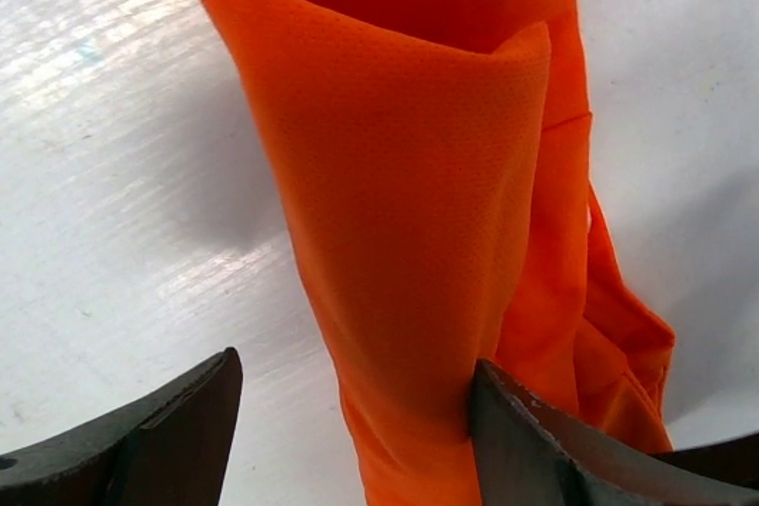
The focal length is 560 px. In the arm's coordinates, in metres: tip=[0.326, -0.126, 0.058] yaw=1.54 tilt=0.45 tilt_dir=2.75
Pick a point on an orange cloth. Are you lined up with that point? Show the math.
Orange cloth: at (416, 83)
Going straight down, the gripper lands at: (353, 368)
Gap right in the image ≈ 0.011 m
Gap up in the image ≈ 0.072 m
Image right, in the arm's axes = (cos(yaw), sin(yaw)) = (cos(1.54), sin(1.54)) = (0.031, 1.000)
Image up, in the arm's axes = (-sin(yaw), cos(yaw)) = (-1.000, 0.031)
Move = gap right × image right + gap up × image up = 0.011 × (0.031, 1.000) + 0.072 × (-1.000, 0.031) = (-0.072, 0.013) m
Target = tip + move = (0.326, -0.126) + (-0.072, 0.013) = (0.254, -0.113) m
Distance to move = √((-0.072)² + 0.013²) = 0.073 m
Lined up (within 0.02 m)? 0.073 ≥ 0.02, so no
